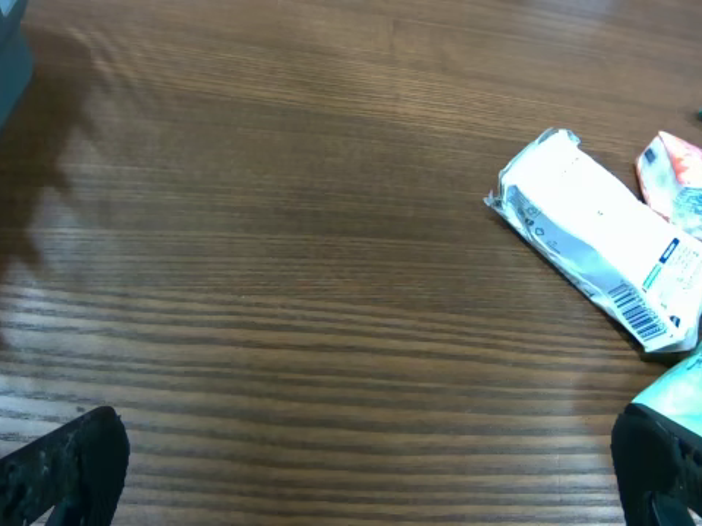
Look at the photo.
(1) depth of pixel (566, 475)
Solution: 198 mm
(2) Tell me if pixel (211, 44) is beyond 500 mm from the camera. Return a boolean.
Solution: false
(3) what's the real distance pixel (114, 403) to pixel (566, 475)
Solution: 186 mm
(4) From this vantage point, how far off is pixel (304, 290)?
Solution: 219 mm
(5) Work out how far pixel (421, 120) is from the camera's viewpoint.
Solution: 288 mm
